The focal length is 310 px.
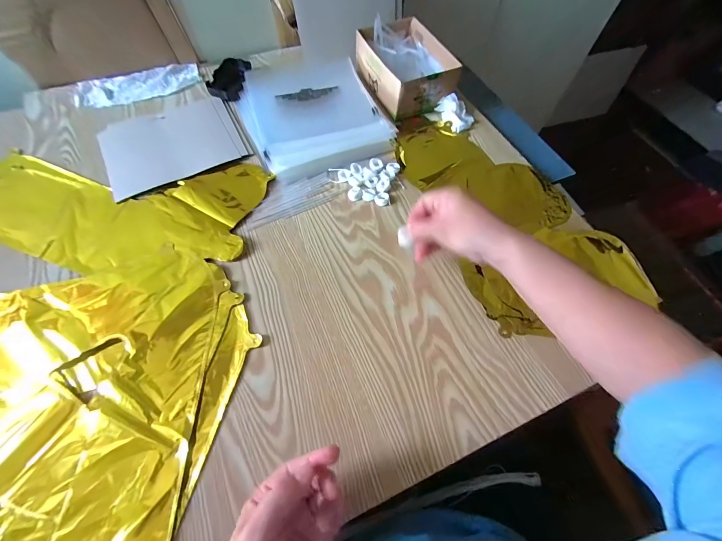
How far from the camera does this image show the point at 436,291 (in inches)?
15.82

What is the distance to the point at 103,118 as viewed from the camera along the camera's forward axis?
1.811ft

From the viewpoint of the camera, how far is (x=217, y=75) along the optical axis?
0.578 metres

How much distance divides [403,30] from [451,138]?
268mm

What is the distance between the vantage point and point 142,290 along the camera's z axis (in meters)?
0.392

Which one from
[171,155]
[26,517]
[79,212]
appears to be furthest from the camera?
[171,155]

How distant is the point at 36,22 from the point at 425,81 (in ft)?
2.166

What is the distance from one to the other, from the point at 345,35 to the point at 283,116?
0.815 ft

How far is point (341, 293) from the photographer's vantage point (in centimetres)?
39.9

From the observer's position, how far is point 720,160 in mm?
1438

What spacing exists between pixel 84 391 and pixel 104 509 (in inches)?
4.72

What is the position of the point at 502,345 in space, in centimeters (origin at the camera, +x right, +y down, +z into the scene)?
(16.9, 9.0, 37.0)

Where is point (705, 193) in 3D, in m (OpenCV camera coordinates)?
(1.744, -0.392, 1.558)

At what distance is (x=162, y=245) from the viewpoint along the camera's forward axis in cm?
42.6

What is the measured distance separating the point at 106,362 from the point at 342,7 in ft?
2.341

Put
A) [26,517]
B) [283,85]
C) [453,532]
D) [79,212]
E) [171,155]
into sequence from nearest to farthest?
1. [26,517]
2. [453,532]
3. [79,212]
4. [171,155]
5. [283,85]

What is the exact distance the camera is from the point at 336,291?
1.313 feet

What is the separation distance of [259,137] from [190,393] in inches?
15.74

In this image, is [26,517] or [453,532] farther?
[453,532]

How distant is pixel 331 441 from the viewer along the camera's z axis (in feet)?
1.048

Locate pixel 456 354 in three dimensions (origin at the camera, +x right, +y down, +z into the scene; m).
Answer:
(0.112, 0.099, 0.363)

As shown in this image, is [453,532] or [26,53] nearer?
[453,532]

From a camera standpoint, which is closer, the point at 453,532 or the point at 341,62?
the point at 453,532
